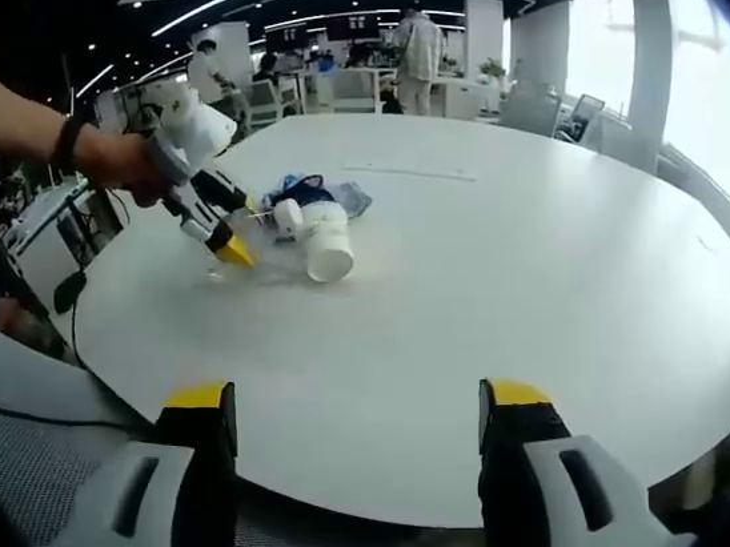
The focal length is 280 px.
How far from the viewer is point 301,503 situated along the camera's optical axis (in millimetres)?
156

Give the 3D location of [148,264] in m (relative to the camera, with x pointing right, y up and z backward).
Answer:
(-0.358, 0.013, -0.367)

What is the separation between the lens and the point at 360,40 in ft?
7.55

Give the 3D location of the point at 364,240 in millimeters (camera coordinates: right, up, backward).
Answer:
(-1, 46, -385)

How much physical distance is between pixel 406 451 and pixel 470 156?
66.1cm

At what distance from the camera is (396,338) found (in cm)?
26.9

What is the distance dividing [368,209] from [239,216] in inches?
8.33

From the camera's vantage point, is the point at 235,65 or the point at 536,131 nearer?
the point at 536,131

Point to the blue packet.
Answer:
(317, 196)

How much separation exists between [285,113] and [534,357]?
3.12 meters

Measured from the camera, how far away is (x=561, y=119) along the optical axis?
1626 mm

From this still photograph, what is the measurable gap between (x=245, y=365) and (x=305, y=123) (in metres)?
0.97

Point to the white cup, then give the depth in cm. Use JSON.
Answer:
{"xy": [328, 248], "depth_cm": 29.5}

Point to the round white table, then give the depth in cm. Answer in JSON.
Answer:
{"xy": [482, 297], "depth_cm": 30.1}

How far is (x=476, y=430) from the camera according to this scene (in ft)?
0.64

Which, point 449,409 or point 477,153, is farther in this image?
point 477,153

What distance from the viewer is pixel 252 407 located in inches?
8.47

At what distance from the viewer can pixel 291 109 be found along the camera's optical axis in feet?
9.01

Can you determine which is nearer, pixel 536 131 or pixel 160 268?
pixel 160 268

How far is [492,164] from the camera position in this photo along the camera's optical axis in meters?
0.60

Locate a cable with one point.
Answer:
(4, 411)
